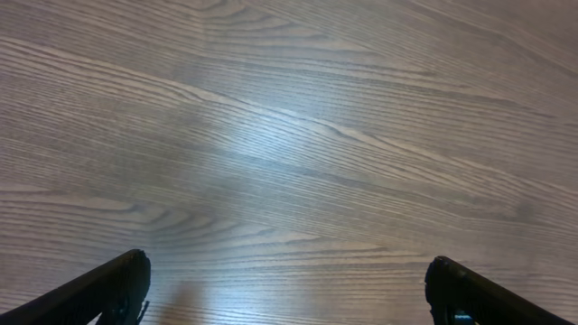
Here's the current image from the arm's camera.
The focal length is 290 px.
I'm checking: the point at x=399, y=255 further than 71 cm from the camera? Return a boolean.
false
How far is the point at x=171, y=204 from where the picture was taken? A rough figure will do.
Its depth is about 38 cm.
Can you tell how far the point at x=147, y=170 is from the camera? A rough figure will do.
The camera is 37 cm from the point at x=147, y=170.
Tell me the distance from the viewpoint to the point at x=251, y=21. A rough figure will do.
About 39 cm.
